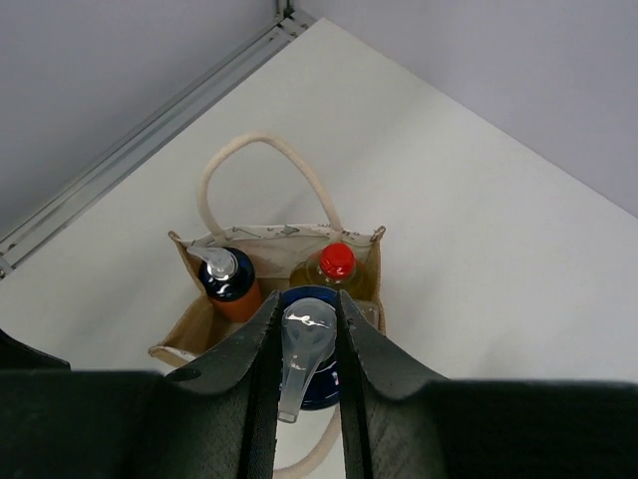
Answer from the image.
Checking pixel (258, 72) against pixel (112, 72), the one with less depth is pixel (112, 72).
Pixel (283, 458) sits 448 mm from the camera.
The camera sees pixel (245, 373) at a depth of 74 mm.
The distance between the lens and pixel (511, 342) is 506 mm.
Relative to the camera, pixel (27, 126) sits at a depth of 518 mm.
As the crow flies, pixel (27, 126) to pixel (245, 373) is 610 mm.
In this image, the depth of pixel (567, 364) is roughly 499 mm.
